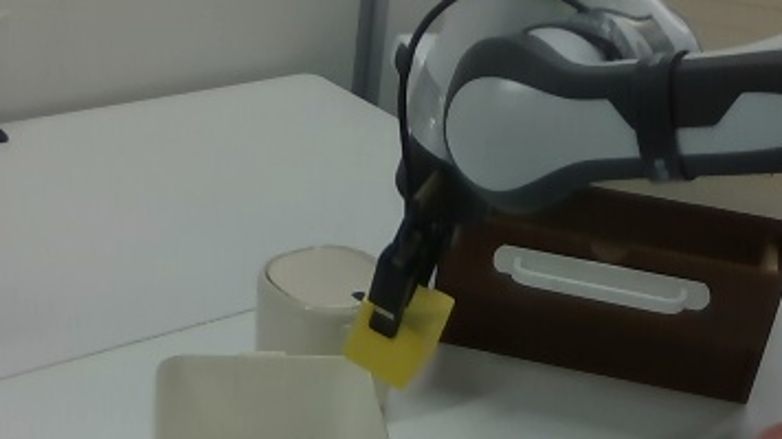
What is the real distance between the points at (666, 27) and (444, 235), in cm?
23.8
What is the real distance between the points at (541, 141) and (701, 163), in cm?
9.0
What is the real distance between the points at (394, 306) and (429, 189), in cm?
9.6
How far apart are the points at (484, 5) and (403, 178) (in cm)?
15.8
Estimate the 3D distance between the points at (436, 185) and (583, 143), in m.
0.216
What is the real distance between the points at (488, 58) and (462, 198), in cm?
19.1
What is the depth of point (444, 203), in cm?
94.0
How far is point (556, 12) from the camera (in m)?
0.820
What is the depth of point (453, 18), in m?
0.852
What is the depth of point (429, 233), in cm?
96.1
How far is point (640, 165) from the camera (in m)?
0.714
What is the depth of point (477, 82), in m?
0.752
